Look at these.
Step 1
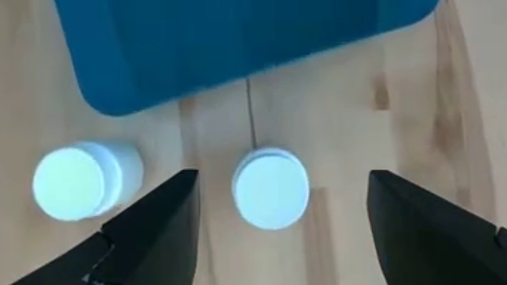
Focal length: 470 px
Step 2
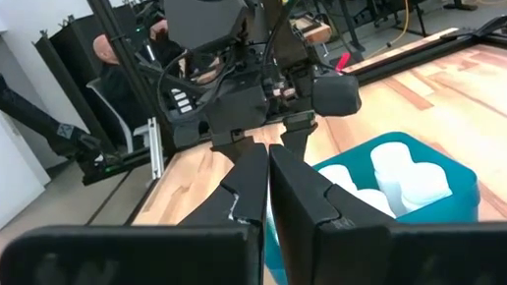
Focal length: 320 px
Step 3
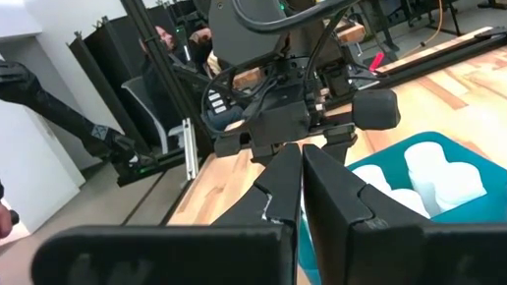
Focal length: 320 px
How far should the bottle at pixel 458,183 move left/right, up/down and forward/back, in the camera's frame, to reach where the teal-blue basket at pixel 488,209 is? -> Right 20 mm, down 19 mm, back 9 mm
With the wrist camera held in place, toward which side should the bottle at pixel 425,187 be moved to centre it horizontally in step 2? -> Left
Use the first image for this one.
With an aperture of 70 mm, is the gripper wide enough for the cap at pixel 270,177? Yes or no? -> Yes
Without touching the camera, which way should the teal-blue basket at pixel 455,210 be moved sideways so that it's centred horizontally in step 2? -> Left
